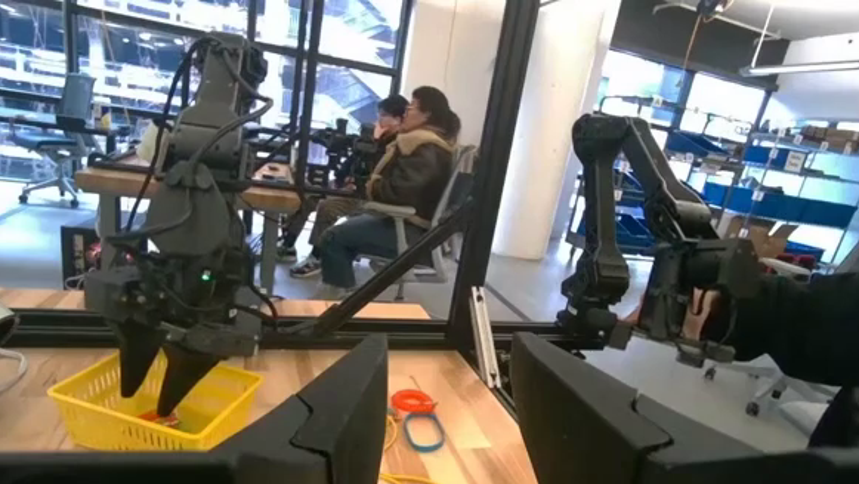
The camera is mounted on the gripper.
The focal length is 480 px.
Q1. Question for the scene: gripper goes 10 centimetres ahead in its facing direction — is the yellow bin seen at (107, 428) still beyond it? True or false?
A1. True

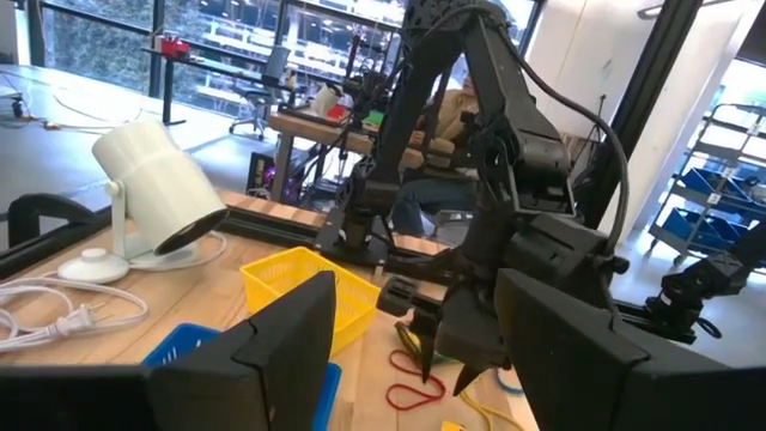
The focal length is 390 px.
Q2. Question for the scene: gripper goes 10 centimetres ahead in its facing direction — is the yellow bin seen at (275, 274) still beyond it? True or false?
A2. True

